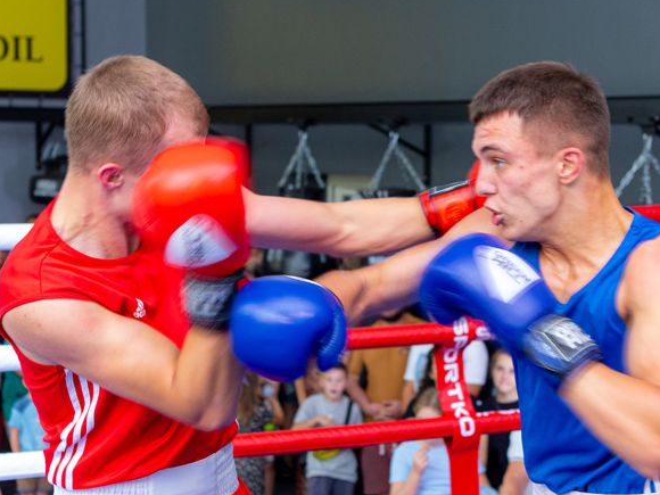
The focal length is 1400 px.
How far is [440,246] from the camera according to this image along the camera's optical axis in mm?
2213

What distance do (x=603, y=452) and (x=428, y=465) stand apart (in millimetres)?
2894

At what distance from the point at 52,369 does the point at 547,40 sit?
20.1ft

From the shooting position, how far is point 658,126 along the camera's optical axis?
642 cm

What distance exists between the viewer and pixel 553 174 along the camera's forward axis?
77.7 inches

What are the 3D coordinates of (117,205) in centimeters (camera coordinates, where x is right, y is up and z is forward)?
(-30, 6, 198)

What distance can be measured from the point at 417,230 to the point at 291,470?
574 centimetres

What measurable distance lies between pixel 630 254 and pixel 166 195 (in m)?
0.66

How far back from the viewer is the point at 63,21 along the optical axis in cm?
1213

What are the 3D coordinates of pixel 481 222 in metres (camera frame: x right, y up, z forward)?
(0.25, 0.04, 2.27)

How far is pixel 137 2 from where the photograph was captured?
501 inches

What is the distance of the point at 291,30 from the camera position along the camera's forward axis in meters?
10.6

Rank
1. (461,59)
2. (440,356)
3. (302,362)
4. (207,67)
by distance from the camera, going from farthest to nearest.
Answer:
(207,67) > (461,59) > (440,356) > (302,362)

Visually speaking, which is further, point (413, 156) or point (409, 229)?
point (413, 156)

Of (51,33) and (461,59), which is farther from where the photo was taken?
(51,33)

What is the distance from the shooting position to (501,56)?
816 cm

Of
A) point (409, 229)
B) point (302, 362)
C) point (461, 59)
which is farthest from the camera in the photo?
point (461, 59)

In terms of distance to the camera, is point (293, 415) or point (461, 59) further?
point (461, 59)

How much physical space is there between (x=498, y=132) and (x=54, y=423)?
30.0 inches

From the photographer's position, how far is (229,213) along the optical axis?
173 centimetres

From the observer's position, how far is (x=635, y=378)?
69.6 inches

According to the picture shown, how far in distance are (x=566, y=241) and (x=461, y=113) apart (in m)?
5.56

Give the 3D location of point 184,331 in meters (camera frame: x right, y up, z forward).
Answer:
(-0.21, -0.12, 2.07)
